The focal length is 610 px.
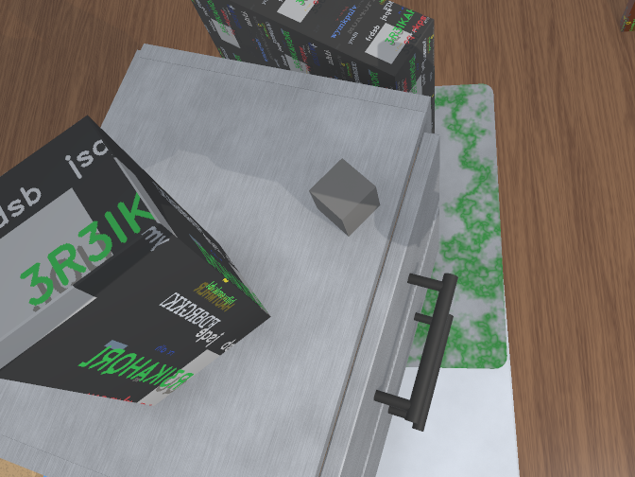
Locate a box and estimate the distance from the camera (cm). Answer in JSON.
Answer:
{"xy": [82, 276], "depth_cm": 23.4}

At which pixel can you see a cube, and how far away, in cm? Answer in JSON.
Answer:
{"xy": [345, 197], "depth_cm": 37.8}

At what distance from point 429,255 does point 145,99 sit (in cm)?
28.8

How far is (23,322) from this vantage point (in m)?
0.23

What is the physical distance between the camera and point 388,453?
2.028 feet

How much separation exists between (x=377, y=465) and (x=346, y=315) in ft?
0.89

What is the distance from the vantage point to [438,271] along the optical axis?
0.67 metres

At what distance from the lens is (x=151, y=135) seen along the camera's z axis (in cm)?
45.6

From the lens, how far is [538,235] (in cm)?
140.1

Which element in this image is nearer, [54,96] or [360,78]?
[360,78]

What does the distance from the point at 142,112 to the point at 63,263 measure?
0.25m

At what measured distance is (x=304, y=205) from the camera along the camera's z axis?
0.41 meters

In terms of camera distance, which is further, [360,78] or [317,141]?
[360,78]

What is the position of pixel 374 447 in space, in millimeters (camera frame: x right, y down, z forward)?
(49, 179, 522)

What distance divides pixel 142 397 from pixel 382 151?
0.22 metres

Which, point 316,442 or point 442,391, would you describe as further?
point 442,391

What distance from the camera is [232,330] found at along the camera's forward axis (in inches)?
14.55

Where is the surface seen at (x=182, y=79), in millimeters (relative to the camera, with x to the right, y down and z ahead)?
(-103, -121, 469)

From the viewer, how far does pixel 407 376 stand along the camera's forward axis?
2.100 ft
